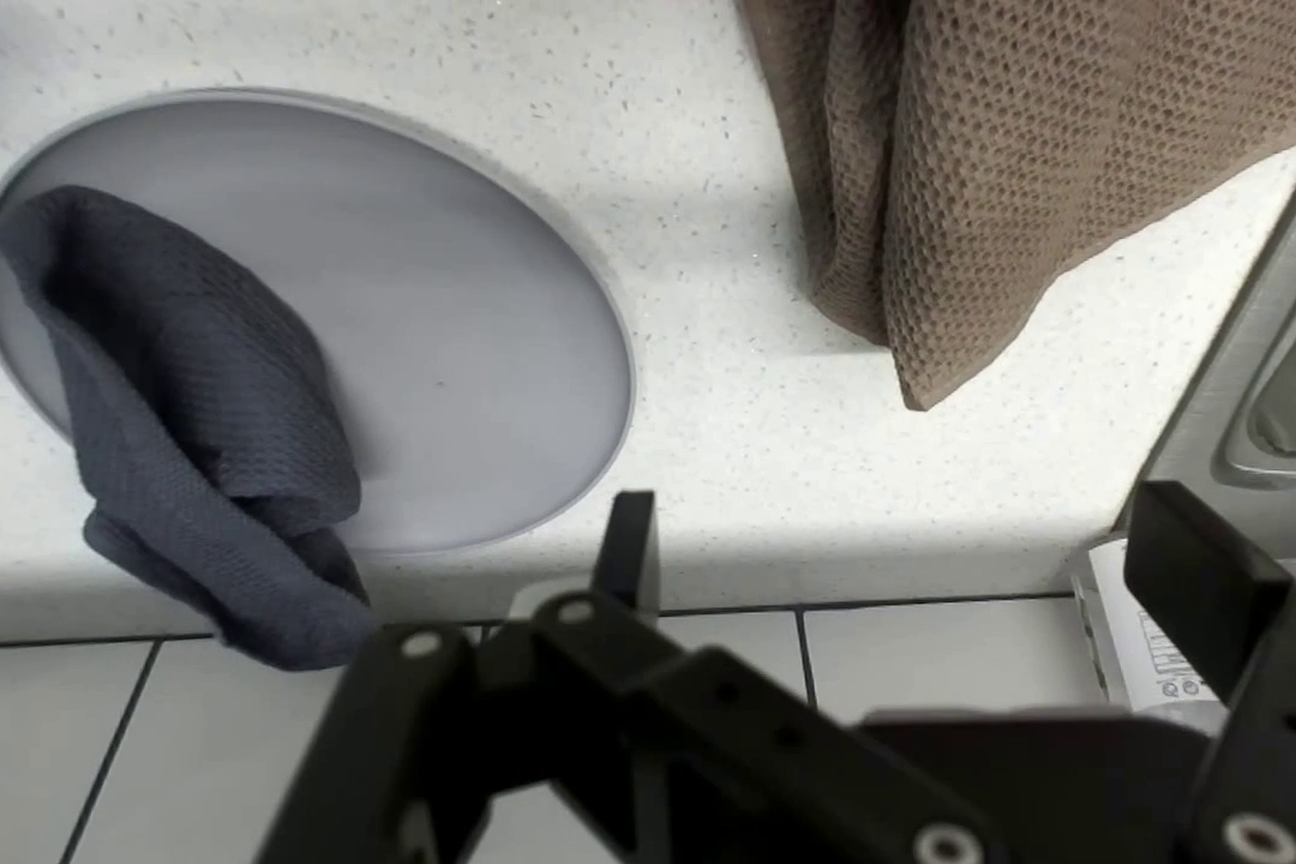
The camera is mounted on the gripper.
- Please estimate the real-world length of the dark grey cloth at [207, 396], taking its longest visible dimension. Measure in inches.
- Around 8.6 inches.
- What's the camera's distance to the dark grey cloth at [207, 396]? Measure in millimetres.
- Around 349 millimetres.
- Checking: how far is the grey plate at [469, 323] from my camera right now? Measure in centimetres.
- Around 38.6 centimetres.
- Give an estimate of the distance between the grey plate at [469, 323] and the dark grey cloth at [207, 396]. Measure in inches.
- Around 4.2 inches.
